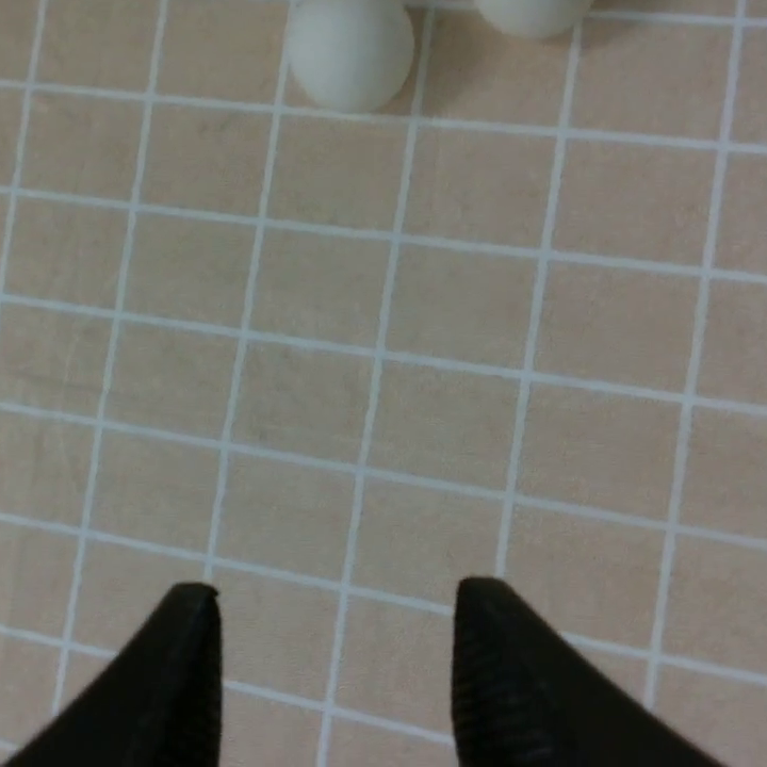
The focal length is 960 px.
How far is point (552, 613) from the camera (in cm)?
30.0
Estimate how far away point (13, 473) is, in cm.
35.2
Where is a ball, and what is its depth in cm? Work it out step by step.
Pixel: (348, 35)
Opposite edges: (288, 55), (412, 55)
Size in pixels = 412 - 288 = 124 px
True size ≈ 3.9 cm
Depth = focal length * true size / size in pixels = 960 * 3.9 / 124 = 30.2 cm
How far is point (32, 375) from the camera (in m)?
0.35
